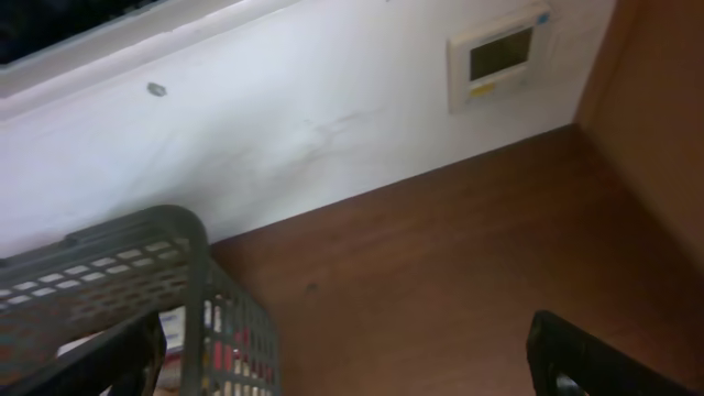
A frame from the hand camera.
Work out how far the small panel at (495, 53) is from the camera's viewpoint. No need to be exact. I'd say 0.45 m.
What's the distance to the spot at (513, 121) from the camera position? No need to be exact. It's about 0.58 m away.
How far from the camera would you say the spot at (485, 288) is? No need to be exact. About 0.52 m from the camera.
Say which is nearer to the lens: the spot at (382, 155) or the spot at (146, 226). The spot at (146, 226) is in front.
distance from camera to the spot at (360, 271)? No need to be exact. That's 0.58 m.
